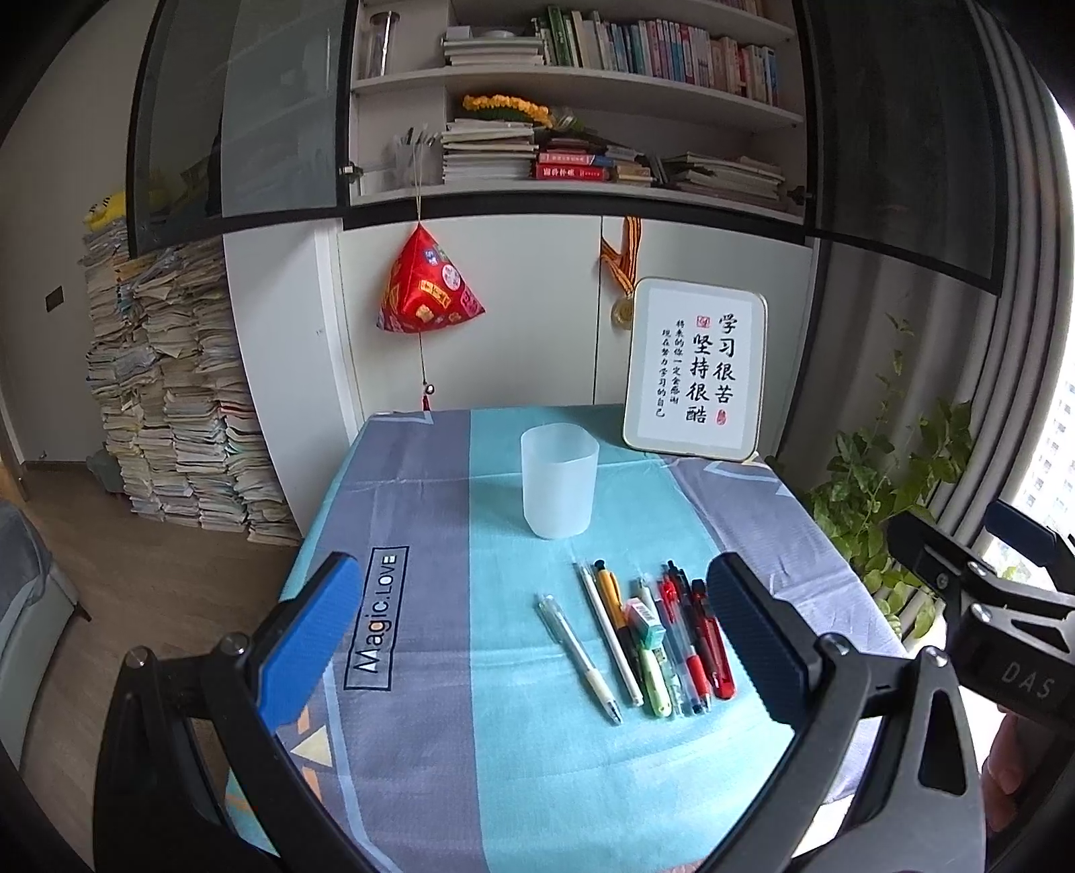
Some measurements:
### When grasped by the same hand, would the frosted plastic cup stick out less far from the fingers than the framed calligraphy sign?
Yes.

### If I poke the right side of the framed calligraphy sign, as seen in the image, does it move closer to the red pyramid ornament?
Yes.

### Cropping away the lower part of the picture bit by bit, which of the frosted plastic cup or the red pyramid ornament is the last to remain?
The red pyramid ornament.

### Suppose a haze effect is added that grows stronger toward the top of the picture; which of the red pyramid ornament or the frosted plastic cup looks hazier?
The red pyramid ornament.

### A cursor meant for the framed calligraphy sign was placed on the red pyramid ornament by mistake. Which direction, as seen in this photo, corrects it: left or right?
Right.

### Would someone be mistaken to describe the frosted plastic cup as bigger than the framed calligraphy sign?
Yes.

